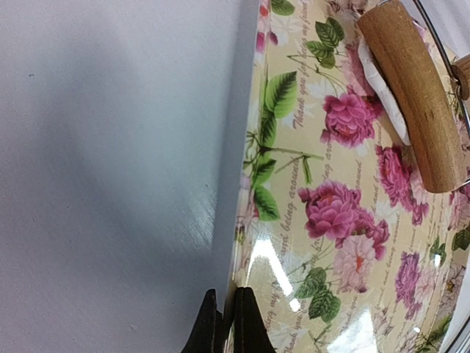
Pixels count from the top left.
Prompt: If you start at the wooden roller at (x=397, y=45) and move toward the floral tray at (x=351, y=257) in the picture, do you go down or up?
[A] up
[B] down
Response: [B]

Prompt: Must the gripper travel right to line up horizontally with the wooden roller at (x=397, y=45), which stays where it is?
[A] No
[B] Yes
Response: [B]

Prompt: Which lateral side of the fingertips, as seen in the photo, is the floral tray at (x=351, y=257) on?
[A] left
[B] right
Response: [B]

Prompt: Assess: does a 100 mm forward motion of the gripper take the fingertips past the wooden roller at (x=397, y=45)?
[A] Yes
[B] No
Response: [A]

